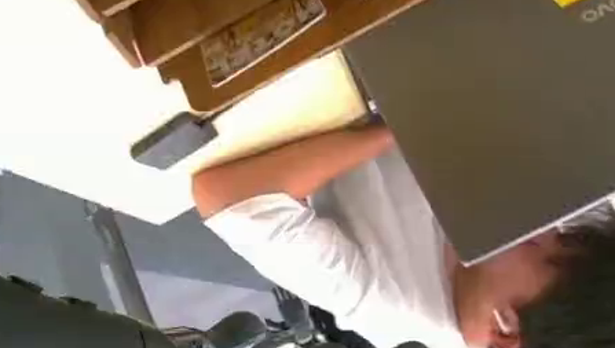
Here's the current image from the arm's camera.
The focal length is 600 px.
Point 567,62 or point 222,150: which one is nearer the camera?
Going with point 567,62.

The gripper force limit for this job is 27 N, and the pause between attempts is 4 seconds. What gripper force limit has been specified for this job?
27 N

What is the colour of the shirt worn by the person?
White

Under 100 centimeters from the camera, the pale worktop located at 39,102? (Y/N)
Y

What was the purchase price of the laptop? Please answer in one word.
Unknown

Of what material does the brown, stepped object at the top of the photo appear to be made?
It appears to be made of wood.

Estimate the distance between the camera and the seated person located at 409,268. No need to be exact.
Estimated at 68 centimeters.

